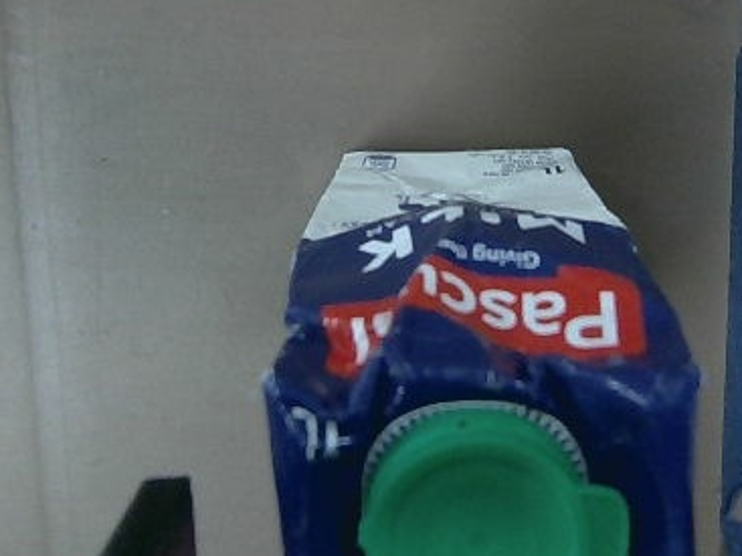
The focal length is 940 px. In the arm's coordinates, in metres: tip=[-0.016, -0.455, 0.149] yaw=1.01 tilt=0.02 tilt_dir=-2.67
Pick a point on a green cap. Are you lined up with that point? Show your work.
Green cap: pixel (488, 538)
Going straight down, the gripper lands at: (474, 496)
Gap right in the image ≈ 0.000 m
Gap up in the image ≈ 0.012 m (as if seen from straight overhead; perspective puts the point's pixel below the landing spot)
Image right, in the arm's axes = (cos(yaw), sin(yaw)) = (cos(1.01), sin(1.01)) = (0.532, 0.847)
Image up, in the arm's axes = (-sin(yaw), cos(yaw)) = (-0.847, 0.532)
Move = gap right × image right + gap up × image up = 0.000 × (0.532, 0.847) + 0.012 × (-0.847, 0.532) = (-0.010, 0.006) m
Target = tip + move = (-0.016, -0.455) + (-0.010, 0.006) = (-0.026, -0.449) m
Distance to move = √((-0.010)² + 0.006²) = 0.012 m
Lined up (within 0.02 m)? 0.012 < 0.02, so yes
